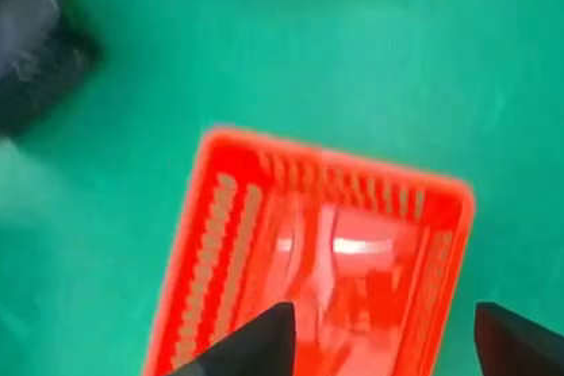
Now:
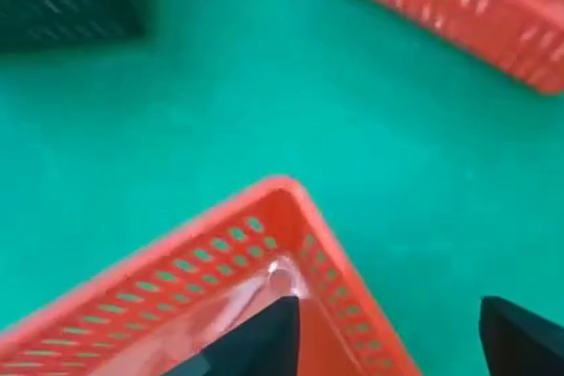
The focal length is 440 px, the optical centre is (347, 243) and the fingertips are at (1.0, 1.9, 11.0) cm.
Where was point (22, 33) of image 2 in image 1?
[27, 107]
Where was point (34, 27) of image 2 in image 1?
[32, 96]
